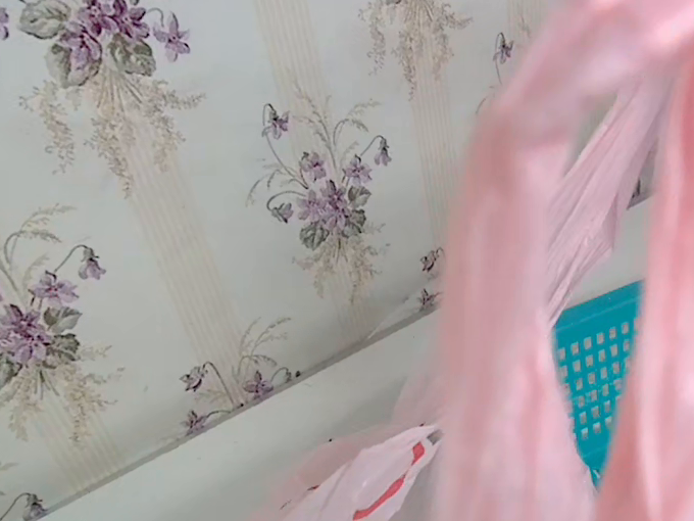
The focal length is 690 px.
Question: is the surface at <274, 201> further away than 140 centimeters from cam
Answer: no

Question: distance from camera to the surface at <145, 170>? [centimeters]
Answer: 53.6 centimeters from the camera.

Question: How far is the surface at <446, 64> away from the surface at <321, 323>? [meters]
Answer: Somewhere around 0.241 meters.

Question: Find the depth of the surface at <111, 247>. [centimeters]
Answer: Depth: 54.3 centimeters.

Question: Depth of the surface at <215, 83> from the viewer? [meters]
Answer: The depth is 0.535 meters.

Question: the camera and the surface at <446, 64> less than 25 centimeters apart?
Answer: no

